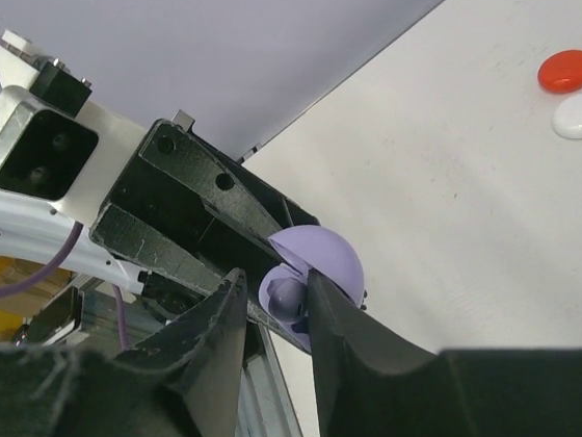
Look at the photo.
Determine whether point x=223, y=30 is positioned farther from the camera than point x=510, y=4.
yes
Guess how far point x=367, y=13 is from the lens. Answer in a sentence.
It's about 675 mm away.
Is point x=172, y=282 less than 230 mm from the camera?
no
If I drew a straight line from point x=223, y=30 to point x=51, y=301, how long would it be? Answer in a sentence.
The distance is about 633 mm.
